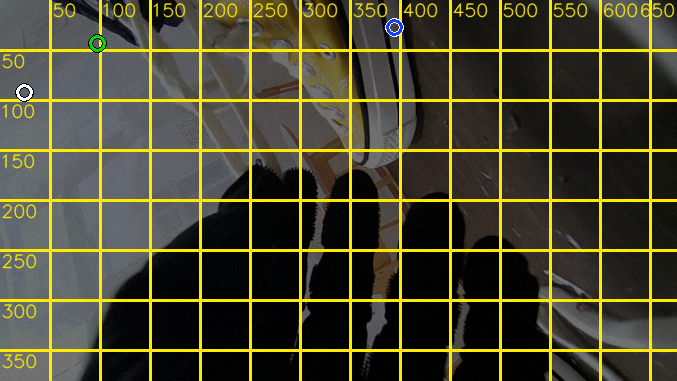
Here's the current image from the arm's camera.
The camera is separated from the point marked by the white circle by 59.4 centimeters.
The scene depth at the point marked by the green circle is 60.2 centimeters.
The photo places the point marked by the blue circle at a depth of 12.6 centimeters.
